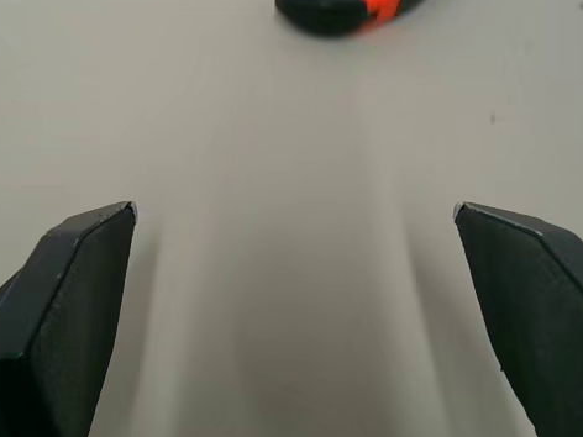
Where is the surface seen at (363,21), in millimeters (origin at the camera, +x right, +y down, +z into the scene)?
(28, -76, 188)

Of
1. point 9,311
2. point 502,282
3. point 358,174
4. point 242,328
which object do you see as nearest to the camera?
point 9,311

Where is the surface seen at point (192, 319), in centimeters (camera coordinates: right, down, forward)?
(-2.3, 2.4, 11.5)

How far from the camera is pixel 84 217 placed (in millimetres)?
86

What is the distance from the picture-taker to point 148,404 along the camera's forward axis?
0.102 metres

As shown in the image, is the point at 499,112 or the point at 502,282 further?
the point at 499,112

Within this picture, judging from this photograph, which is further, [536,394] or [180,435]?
[180,435]

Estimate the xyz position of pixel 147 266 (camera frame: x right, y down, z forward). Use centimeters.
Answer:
(-3.7, 1.2, 12.3)

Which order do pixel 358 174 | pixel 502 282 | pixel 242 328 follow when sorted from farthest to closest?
pixel 358 174
pixel 242 328
pixel 502 282

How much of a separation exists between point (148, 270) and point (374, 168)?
0.236 feet

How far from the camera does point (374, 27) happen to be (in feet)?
0.648

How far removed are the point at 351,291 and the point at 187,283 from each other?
40mm

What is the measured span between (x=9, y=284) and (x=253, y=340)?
5.9 centimetres

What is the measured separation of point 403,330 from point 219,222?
0.054m

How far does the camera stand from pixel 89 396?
73 millimetres

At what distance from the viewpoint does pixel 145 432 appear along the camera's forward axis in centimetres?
9.9

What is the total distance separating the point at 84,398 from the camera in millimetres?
70

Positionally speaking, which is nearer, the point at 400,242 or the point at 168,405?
the point at 168,405

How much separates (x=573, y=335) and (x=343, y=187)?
8.1 cm

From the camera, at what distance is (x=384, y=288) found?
0.123m

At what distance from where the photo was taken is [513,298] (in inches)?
3.30

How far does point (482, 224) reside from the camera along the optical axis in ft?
0.312
